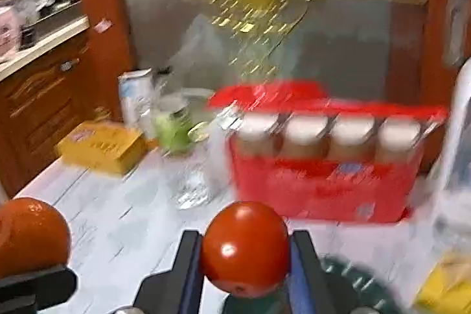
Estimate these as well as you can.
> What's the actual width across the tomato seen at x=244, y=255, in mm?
26 mm.
